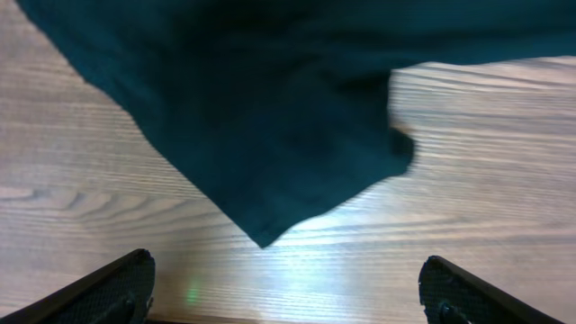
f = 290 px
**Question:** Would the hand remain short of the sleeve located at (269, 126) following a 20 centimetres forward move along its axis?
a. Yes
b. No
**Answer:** b

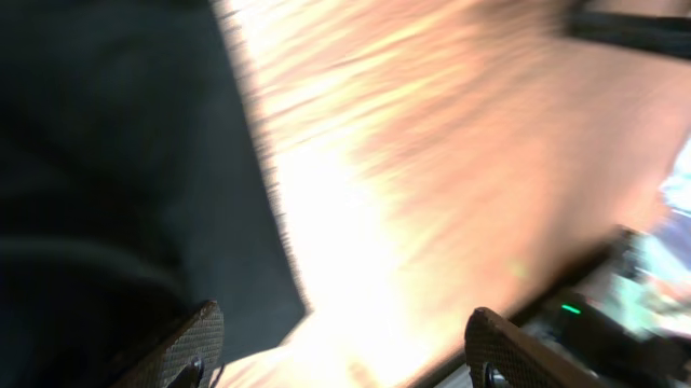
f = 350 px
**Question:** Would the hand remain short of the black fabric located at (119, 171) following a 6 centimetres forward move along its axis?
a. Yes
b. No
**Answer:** a

